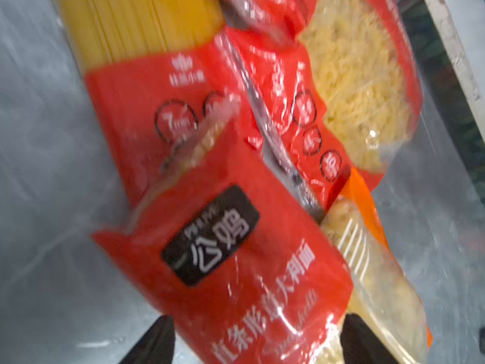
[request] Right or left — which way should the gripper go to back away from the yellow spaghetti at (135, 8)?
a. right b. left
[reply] a
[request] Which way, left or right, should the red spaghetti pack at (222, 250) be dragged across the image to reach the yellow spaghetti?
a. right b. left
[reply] b
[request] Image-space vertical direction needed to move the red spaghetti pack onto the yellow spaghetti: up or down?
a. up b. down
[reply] a
